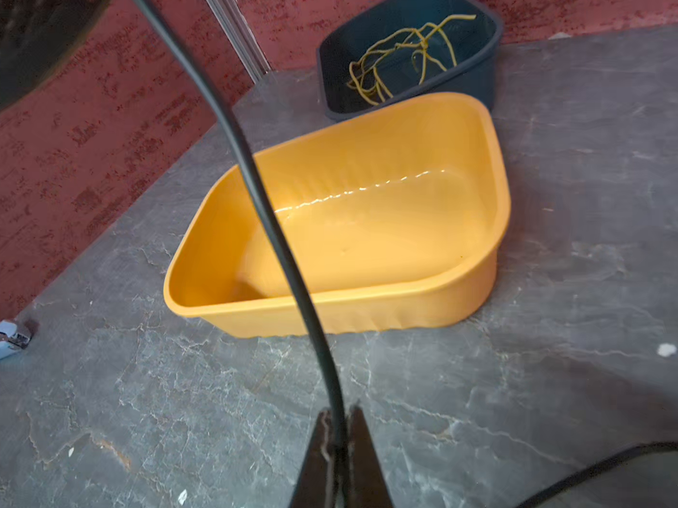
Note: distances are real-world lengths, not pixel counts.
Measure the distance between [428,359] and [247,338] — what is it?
0.464 ft

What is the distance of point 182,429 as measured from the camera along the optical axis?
0.812ft

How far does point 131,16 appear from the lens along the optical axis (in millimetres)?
534

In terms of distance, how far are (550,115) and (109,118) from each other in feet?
2.128

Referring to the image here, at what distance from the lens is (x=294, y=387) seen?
0.228m

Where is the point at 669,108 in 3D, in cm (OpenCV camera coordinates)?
(23.5, -9.7, 23.1)

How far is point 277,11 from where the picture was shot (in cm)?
56.9

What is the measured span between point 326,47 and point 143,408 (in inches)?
16.92

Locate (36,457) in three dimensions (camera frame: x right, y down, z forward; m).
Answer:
(-0.275, 0.173, 0.296)

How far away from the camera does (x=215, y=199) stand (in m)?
0.307

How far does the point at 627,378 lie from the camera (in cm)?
15.9

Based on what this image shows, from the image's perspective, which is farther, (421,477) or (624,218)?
(624,218)

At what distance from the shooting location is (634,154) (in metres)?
0.222

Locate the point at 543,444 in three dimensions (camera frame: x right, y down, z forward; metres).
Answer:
(0.097, 0.084, 0.158)

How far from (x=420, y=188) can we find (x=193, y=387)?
245 millimetres

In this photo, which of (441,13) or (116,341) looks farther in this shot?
(441,13)

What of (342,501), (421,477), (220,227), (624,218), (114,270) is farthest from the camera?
(114,270)

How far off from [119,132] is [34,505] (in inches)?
20.34

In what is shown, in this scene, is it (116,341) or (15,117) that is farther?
(15,117)

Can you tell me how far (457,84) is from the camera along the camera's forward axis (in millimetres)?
258

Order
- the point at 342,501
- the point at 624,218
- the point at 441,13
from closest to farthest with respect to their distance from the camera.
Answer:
the point at 342,501 → the point at 624,218 → the point at 441,13

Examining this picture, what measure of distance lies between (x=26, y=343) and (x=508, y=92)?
63.8 cm

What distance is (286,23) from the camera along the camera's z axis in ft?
1.890
